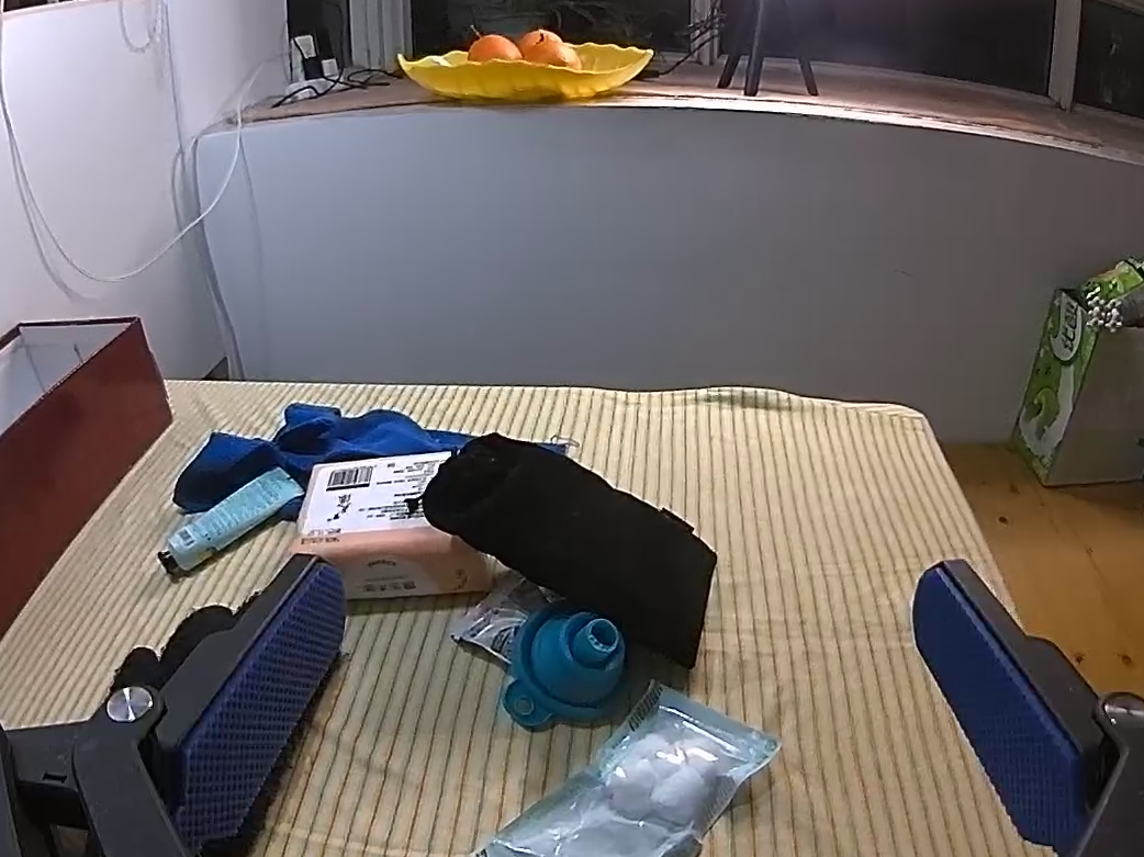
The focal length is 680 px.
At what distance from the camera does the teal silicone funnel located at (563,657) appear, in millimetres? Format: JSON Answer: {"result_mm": 284}
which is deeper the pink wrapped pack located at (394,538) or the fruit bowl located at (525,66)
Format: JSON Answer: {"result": "fruit bowl"}
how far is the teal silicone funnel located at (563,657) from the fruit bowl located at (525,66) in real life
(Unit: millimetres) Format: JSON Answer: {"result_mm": 587}
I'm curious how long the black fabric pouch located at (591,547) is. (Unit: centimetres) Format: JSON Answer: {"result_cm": 15.2}
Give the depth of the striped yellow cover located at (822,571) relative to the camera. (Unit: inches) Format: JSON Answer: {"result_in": 14.9}
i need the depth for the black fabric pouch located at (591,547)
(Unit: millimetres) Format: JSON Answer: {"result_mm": 324}
